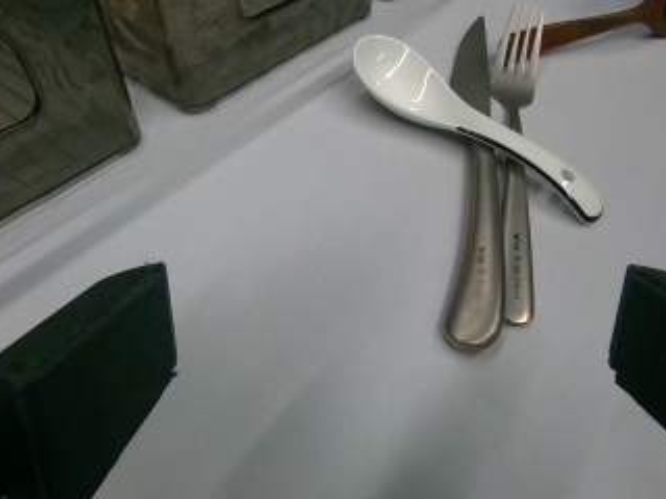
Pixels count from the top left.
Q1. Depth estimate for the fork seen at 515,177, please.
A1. 18.9 centimeters.

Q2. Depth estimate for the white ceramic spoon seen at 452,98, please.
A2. 21.3 centimeters.

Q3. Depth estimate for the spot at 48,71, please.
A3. 15.2 centimeters.

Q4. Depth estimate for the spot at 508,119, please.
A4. 22.3 centimeters.

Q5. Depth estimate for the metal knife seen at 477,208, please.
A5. 17.6 centimeters.

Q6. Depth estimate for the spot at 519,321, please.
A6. 14.9 centimeters.

